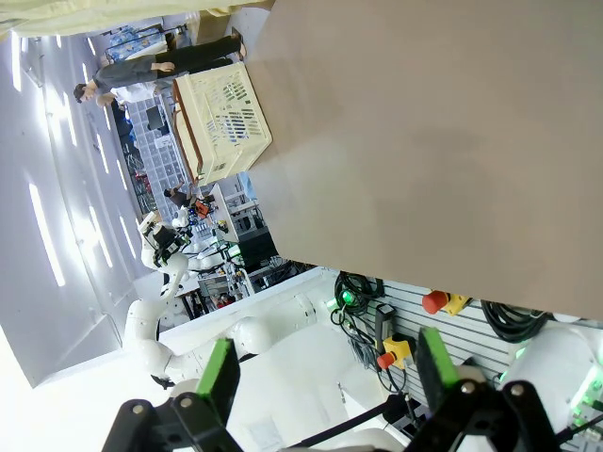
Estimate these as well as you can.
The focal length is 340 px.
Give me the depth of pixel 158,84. 245.7 centimetres
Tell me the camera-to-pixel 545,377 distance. 34.8 centimetres
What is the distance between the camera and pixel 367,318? 96.6 centimetres
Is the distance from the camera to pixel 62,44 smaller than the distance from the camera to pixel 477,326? nope
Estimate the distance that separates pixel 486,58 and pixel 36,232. 290.9 centimetres
